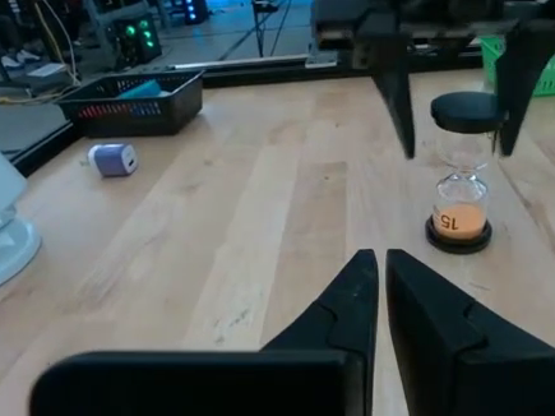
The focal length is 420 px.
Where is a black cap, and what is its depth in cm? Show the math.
Position in the image: (465, 110)
Edges: (431, 112), (500, 112)
Size in the image = 500 - 431 = 69 px
Actual size ≈ 3.9 cm
Distance = focal length × actual size / size in the image = 420 × 3.9 / 69 = 23.7 cm
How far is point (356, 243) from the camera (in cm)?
29.6
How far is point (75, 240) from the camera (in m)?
0.328
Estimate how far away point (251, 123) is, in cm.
51.0
